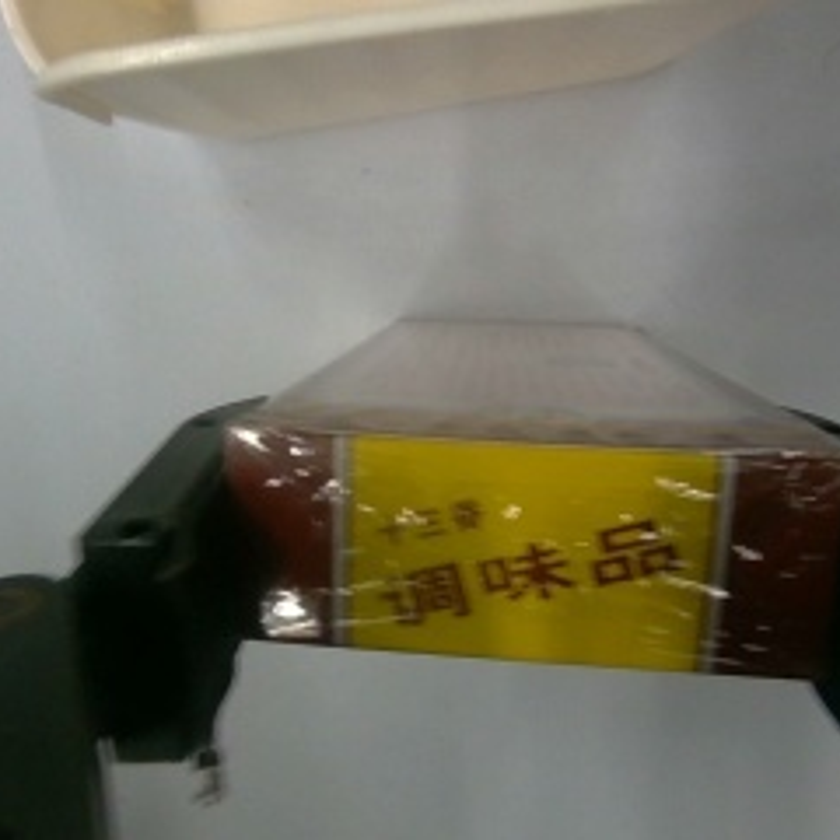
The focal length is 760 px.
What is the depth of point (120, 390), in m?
0.199
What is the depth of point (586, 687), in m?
0.209
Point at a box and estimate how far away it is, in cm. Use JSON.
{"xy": [526, 498], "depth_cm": 7.0}
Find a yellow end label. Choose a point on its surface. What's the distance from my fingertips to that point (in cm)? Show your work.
Where the fingertips would meet: pixel (489, 463), depth ≈ 11.2 cm
Yellow end label: pixel (526, 551), depth ≈ 7.1 cm
Ahead = object depth - fingertip depth = 7.1 - 11.2 = -4.1 cm
Right of the fingertips ≈ 0.0 cm
Down from the fingertips ≈ 0.6 cm
Straight-line distance = √(ahead² + right² + down²) = √((-4.1)² + 0.0² + 0.6²) = 4.1 cm
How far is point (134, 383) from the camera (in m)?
0.198
